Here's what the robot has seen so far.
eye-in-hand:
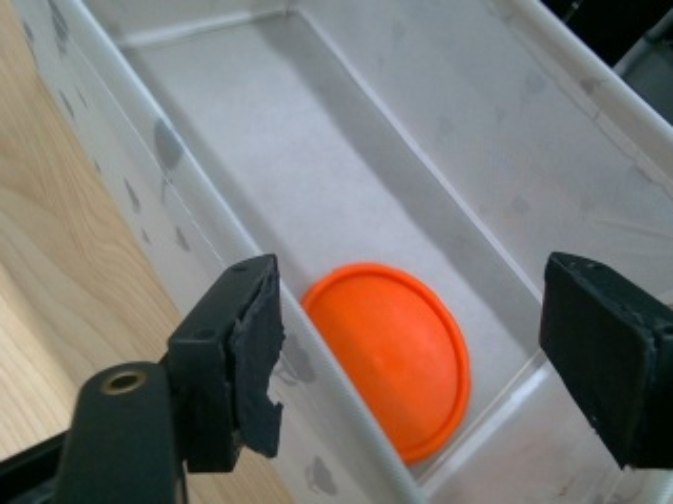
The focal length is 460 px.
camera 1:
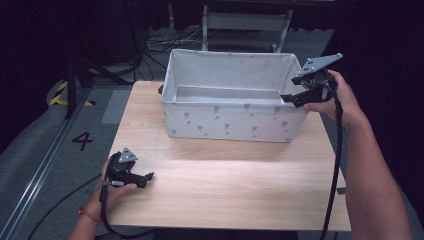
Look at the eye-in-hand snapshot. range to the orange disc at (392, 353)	36 centimetres
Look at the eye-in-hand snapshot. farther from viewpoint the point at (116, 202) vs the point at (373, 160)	the point at (373, 160)
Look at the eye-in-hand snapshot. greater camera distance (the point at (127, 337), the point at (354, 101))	the point at (354, 101)
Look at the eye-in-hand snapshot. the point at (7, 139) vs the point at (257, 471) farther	the point at (7, 139)
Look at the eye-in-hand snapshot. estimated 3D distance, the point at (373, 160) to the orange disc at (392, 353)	19 centimetres
